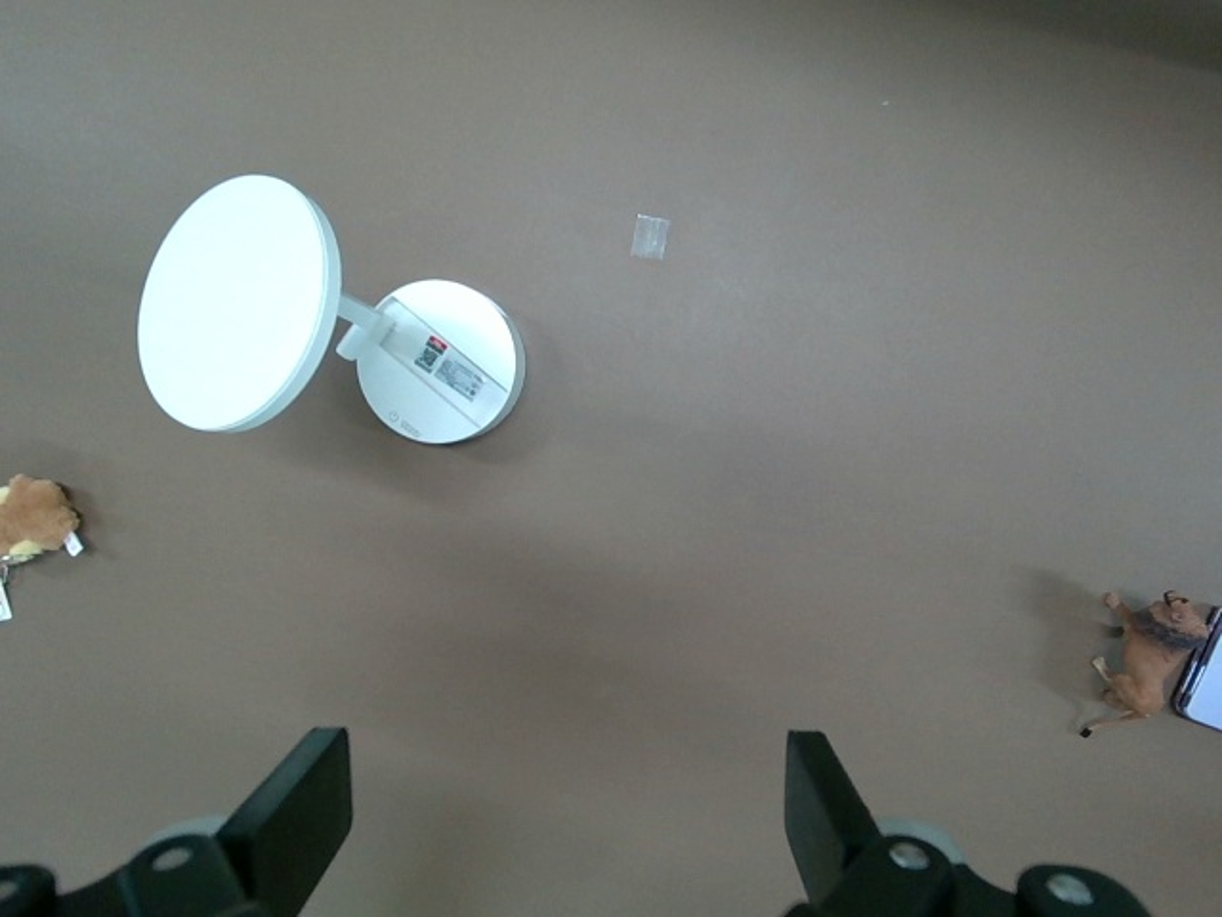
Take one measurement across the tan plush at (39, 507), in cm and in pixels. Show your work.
Physical span ≈ 5.7 cm
Edge pixels: (39, 480), (39, 553)
Span in pixels = 553 - 480 = 73 px
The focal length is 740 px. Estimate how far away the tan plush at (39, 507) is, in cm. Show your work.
Depth = focal length · physical span / span in pixels = 740 · 5.7 / 73 = 57.8 cm
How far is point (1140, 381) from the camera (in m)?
0.537
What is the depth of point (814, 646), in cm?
56.9
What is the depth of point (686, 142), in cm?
54.1
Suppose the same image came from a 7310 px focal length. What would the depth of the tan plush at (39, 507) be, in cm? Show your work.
Depth = focal length · physical span / span in pixels = 7310 · 5.7 / 73 = 570.8 cm
